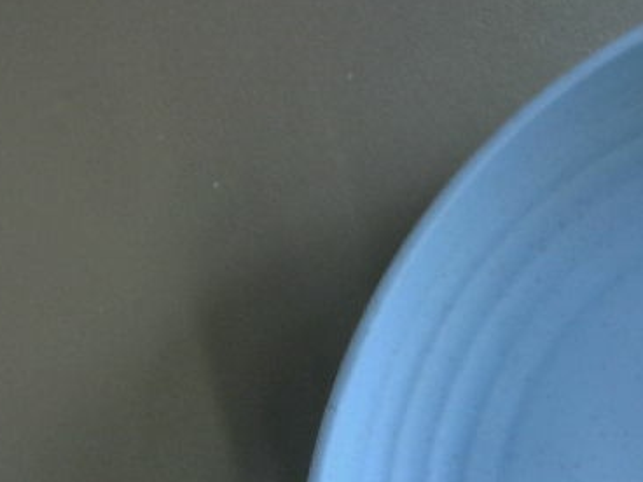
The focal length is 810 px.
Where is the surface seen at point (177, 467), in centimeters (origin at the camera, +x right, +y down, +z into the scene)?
(-2.9, 4.6, 16.4)

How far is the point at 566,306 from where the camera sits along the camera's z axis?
0.171 m

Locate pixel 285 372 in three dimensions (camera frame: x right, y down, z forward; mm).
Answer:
(-7, 27, 168)

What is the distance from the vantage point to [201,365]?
165 mm

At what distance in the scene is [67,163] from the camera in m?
0.160

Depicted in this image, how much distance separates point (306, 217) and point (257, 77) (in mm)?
30

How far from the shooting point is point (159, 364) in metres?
0.163

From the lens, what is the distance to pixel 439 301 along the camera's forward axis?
156 mm

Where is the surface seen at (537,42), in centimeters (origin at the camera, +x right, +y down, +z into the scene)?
(4.6, -4.2, 17.5)

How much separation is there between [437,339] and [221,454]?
50 mm

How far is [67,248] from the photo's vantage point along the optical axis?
160mm

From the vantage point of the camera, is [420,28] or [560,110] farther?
[420,28]

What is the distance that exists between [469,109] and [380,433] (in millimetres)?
70

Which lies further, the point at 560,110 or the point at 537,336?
the point at 537,336

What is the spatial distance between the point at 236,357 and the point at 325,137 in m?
0.049

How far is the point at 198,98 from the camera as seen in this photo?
0.164 metres

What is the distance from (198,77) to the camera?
0.164m

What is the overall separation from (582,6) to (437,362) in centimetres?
8.3

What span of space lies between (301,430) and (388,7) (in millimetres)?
90

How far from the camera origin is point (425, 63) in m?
0.171
